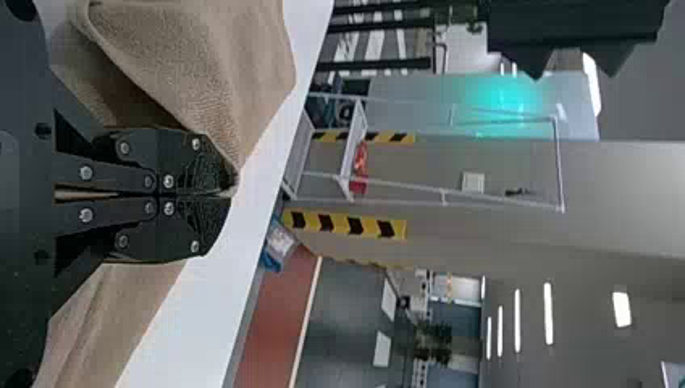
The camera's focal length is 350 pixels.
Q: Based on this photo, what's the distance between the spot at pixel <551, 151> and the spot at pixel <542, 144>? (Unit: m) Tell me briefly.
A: Somewhere around 0.07 meters.
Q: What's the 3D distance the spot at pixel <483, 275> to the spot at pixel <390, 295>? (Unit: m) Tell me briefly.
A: Somewhere around 4.98 meters.
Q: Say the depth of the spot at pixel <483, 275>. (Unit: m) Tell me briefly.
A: It's about 2.48 meters away.
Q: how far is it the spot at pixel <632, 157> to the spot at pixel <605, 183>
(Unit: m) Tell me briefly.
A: roughly 0.23 meters
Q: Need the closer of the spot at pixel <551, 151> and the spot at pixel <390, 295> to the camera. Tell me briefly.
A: The spot at pixel <551, 151>, I think.
